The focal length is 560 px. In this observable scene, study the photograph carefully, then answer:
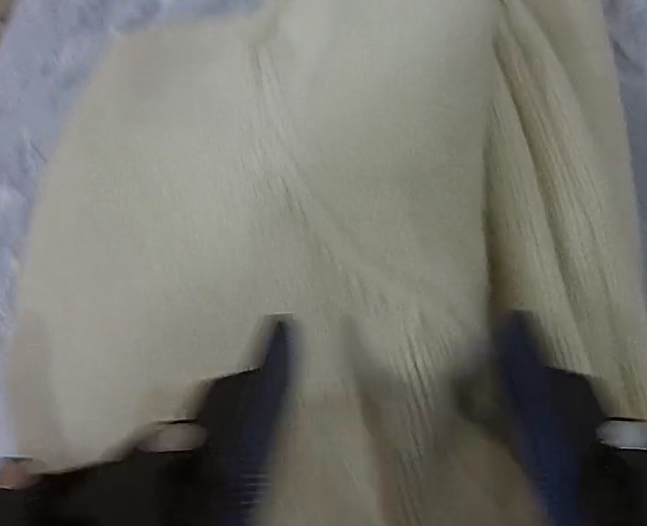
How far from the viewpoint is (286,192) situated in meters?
0.168

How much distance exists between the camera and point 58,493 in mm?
75

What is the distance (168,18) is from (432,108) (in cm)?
36.1

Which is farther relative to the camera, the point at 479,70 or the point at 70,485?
the point at 479,70

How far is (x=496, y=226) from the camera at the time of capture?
0.499ft

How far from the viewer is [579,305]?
0.444 feet

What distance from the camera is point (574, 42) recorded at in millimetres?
175

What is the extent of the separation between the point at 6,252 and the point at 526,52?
1.503 feet

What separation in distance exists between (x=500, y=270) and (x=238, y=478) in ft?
0.322

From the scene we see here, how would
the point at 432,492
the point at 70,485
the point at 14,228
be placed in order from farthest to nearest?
the point at 14,228
the point at 432,492
the point at 70,485

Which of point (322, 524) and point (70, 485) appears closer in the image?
point (70, 485)

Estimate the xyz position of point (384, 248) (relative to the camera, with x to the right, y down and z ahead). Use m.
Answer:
(0.016, -0.004, 0.149)

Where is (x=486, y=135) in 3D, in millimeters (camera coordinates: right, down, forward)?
(48, -38, 160)

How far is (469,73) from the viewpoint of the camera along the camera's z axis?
0.158 m

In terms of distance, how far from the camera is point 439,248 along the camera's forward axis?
0.145 m

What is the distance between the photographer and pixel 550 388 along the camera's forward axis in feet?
0.289

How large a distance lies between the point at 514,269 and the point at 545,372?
57 millimetres

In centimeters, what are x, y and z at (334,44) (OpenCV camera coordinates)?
(0.3, -7.5, 18.3)

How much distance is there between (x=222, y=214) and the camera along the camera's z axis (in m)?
0.178

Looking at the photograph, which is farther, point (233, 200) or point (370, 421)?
point (233, 200)

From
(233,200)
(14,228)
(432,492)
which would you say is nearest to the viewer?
(432,492)

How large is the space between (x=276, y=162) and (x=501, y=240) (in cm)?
7.3

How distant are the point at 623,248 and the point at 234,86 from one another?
0.148 m
